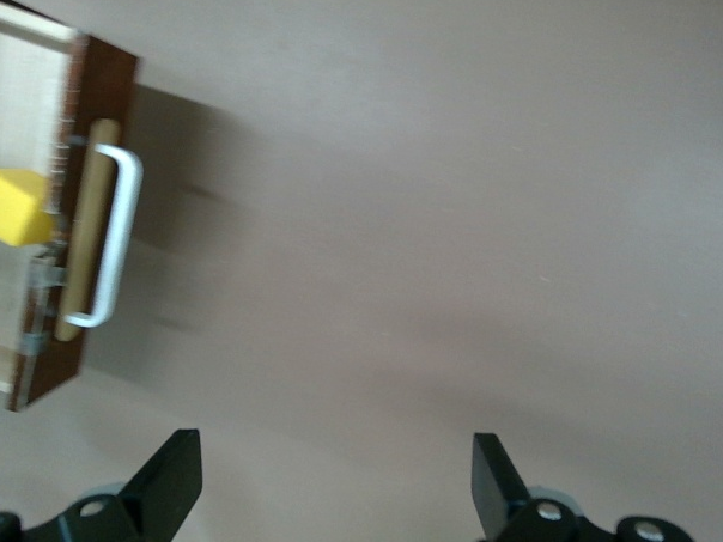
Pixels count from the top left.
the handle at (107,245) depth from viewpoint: 407 millimeters
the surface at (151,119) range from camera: 534 millimeters
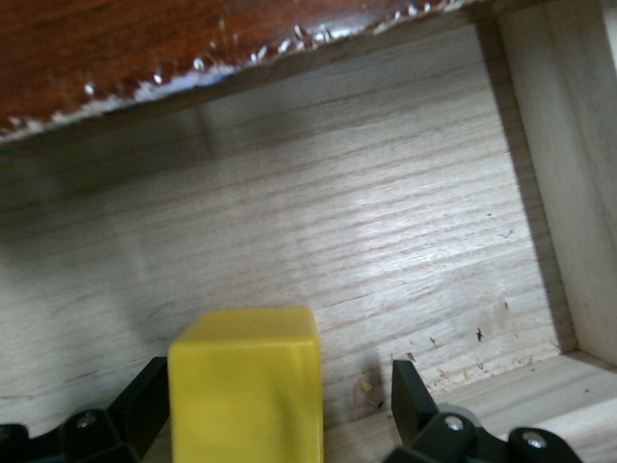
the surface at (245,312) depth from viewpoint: 161 millimeters
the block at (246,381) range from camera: 118 millimeters
